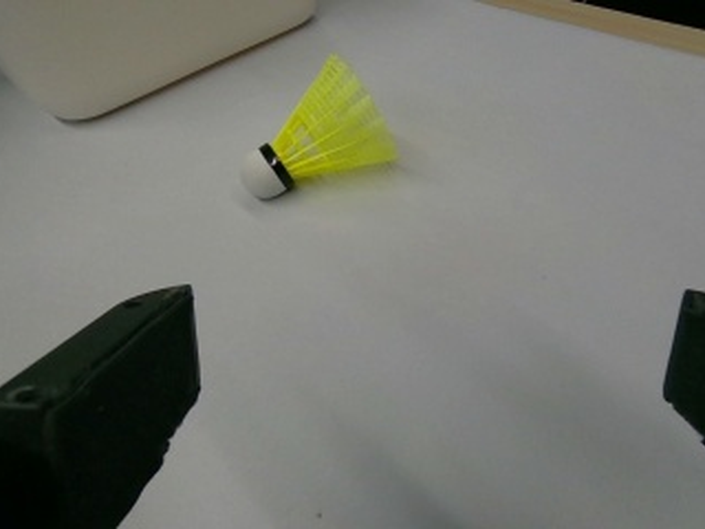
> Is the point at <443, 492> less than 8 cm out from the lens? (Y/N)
N
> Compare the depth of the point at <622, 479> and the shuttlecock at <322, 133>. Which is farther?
It's the shuttlecock at <322, 133>.
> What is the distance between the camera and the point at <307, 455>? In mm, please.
The point at <307, 455> sits about 171 mm away.
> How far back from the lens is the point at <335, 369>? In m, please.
0.193 m or so.
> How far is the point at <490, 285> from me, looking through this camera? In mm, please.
About 208 mm.
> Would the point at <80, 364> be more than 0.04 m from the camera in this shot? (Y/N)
Y
